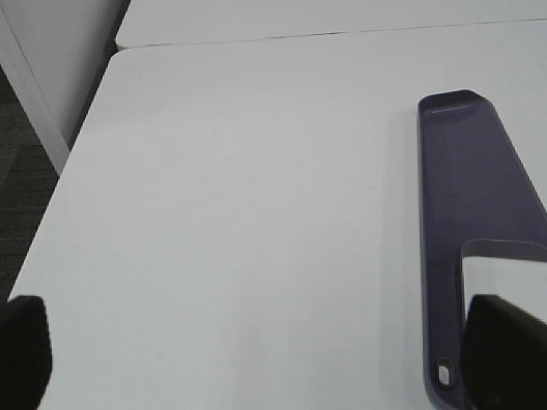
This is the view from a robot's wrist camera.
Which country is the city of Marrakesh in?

Morocco

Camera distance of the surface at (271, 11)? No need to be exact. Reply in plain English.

0.75 meters or so.

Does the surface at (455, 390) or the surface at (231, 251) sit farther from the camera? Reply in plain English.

The surface at (231, 251) is deeper.

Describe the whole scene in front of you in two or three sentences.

A large, plain flat surface takes up most of the view, with a long dark item with rounded corners lying on the right. Black gripper fingers show at the lower left and lower right corners. A strip of darker floor is visible at the left edge.

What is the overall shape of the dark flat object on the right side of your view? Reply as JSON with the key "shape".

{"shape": "rounded rectangle"}

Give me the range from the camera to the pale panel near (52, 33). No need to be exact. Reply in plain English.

It's roughly 0.58 meters from the lens.

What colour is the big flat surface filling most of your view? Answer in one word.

White

